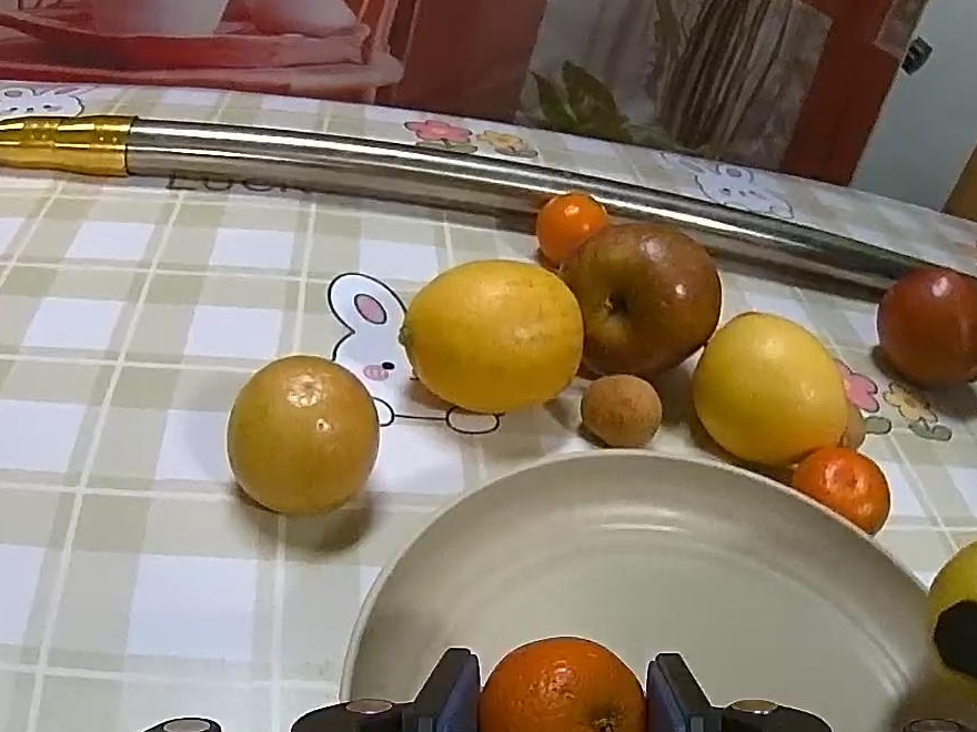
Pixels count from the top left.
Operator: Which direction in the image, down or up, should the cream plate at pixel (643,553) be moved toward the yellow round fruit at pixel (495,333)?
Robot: up
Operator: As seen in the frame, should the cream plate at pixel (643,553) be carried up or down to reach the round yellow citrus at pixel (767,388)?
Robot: up
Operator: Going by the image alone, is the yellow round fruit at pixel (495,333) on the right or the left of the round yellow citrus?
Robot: left
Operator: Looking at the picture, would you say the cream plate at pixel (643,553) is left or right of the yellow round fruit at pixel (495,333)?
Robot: right
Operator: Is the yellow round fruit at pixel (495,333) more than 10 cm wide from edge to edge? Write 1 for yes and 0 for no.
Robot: 0
